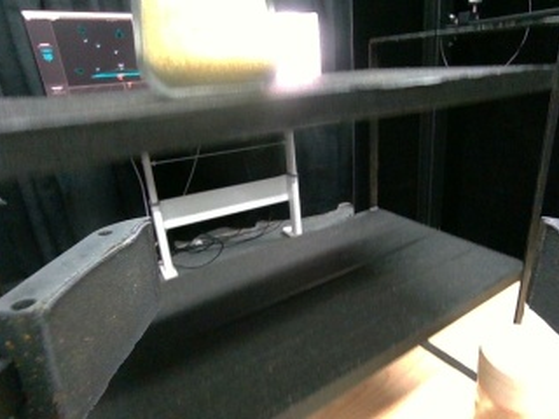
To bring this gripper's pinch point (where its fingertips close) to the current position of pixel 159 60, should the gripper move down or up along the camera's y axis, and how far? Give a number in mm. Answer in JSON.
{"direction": "up", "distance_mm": 68}

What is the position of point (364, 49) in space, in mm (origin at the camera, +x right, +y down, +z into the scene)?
(374, -703, 1645)

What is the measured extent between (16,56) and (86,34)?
37.4cm

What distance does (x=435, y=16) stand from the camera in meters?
1.304

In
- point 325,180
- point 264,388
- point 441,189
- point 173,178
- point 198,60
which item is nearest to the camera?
point 198,60

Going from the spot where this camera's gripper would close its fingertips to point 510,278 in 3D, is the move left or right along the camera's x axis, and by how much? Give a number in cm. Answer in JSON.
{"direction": "right", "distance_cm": 15.9}

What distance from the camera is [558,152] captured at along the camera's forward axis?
107.0cm

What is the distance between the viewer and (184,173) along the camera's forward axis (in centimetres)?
182.1

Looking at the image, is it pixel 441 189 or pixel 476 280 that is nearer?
pixel 476 280

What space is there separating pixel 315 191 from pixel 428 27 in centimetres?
117.7

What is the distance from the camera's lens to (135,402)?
201 millimetres

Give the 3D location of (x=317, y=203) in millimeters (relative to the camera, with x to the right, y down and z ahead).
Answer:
(237, -38, 2366)

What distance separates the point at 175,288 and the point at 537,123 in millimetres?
1241

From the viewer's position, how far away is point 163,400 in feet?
0.657

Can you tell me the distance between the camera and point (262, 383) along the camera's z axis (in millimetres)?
202

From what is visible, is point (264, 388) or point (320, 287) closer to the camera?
point (264, 388)

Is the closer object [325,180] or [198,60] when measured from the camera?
[198,60]

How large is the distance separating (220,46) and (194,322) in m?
0.179

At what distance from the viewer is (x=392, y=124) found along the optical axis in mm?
1597

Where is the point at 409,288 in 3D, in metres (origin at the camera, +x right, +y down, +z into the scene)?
(0.094, 0.058, 0.269)

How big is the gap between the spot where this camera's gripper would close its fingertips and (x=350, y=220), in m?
0.287

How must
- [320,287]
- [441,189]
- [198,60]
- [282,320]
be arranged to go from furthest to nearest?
[441,189] → [320,287] → [282,320] → [198,60]

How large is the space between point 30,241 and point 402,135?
67.94 inches

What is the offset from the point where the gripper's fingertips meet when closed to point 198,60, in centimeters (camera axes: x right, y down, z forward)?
(-4.9, -6.7, 4.0)

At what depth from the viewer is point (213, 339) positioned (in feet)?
0.784

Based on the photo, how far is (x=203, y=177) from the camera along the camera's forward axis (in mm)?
1861

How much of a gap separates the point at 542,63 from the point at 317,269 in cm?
120.4
